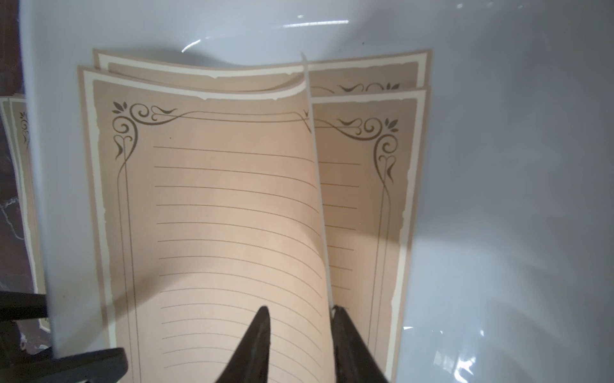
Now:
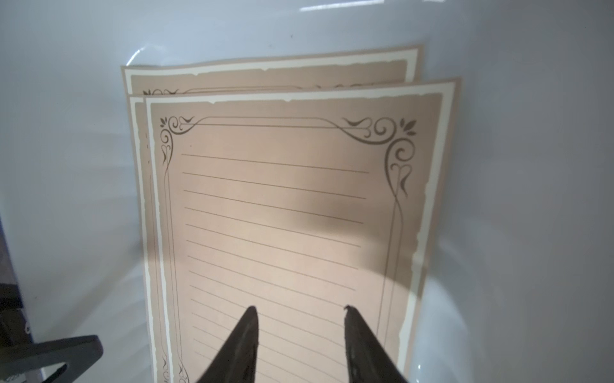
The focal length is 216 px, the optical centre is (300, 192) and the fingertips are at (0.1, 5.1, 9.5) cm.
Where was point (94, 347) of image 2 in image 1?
[120, 361]
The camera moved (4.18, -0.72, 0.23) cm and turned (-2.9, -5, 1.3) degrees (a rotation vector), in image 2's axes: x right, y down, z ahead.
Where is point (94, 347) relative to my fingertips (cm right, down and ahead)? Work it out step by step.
In image 1: (120, 361)
Lens distortion: small
With the camera's turn undone = (120, 361) rotated by (2.9, 5, -1.3) degrees = (159, 338)
Disparity in x = 159 − 94 = 65 px
Pixels from centre = 159 − 300 = -141 px
Depth = (focal length × move right − pixels from centre × move ahead) ÷ disparity = (216 × 4.18 − (-141) × 0.23) ÷ 65 = (902.88 − (-32.43)) ÷ 65 = 935.31 ÷ 65 = 14.4 cm
Right of the camera ≈ -13.7 cm
Down from the camera ≈ 9.6 cm
Offset = (right, down, depth) − fingertips = (-13.7, 9.6, 14.4) − (0.1, 5.1, 9.5) = (-13.8, 4.5, 4.9) cm
Would closing now pinch that exact spot? no
